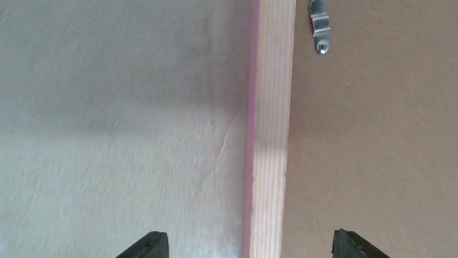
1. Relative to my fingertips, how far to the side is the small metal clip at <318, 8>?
Right by 31 millimeters.
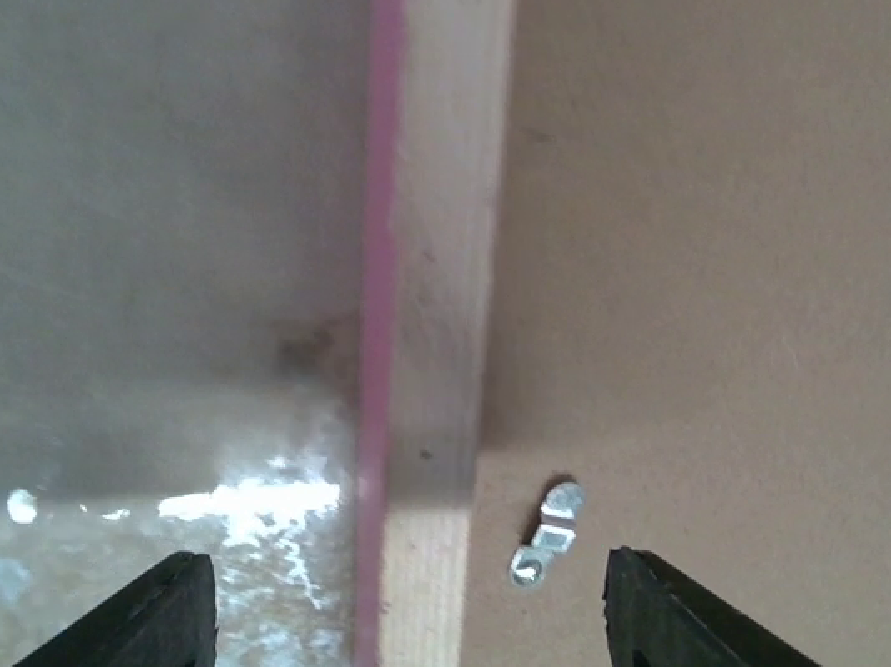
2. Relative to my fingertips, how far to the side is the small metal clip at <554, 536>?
Right by 30 millimeters.
